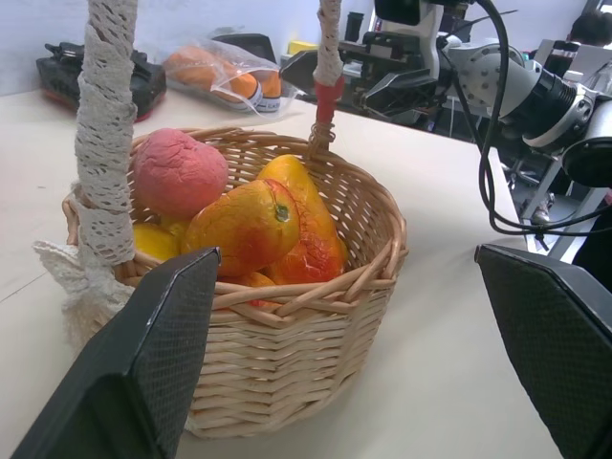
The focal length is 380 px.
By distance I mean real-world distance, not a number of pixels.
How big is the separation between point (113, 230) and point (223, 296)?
45 mm

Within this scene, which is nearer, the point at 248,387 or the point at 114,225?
the point at 114,225

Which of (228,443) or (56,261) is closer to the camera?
(56,261)

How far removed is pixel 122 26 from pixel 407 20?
0.24 m

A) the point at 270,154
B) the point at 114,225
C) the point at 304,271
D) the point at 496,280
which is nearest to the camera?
the point at 496,280

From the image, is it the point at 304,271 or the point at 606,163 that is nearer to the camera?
the point at 304,271

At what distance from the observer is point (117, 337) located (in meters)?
0.06

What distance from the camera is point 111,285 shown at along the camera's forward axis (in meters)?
0.13

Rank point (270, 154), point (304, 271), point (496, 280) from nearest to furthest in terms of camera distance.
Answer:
point (496, 280), point (304, 271), point (270, 154)

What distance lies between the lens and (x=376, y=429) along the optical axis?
217 mm

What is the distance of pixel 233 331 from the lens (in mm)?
151

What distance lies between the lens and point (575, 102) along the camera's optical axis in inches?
12.90

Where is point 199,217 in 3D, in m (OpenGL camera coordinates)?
(-0.058, 0.008, -0.207)

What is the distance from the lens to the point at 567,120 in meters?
0.33

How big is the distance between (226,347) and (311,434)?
0.297 ft

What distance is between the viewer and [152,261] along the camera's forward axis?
0.14m

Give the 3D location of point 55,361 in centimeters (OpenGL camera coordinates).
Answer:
(-14.5, -7.6, -21.9)

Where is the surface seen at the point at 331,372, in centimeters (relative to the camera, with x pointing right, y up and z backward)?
(1.4, -7.3, -19.6)

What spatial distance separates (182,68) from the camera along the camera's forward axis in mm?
641

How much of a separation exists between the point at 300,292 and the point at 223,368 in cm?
4.9

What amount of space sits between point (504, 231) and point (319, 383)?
328 mm

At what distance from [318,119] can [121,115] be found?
18.3cm

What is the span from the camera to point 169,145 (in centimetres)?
22.5
